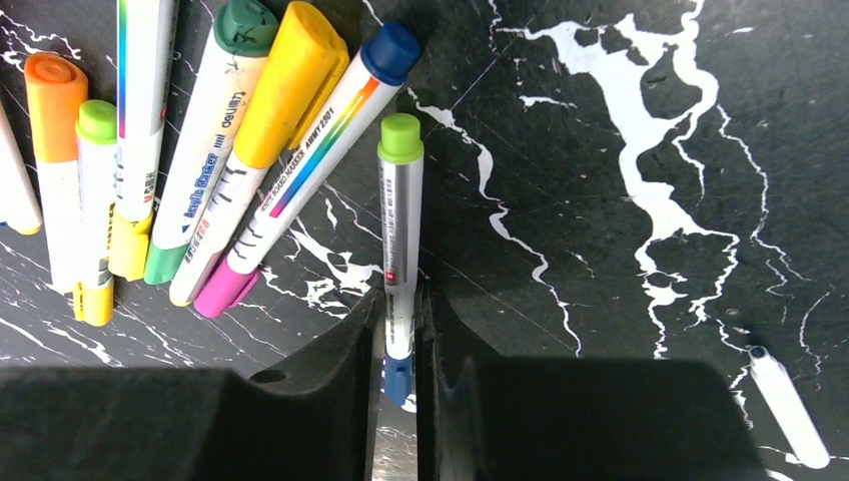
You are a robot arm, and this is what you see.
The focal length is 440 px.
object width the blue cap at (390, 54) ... 11 mm
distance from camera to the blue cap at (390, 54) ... 82 mm
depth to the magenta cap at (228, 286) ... 154 mm
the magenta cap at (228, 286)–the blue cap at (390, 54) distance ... 108 mm
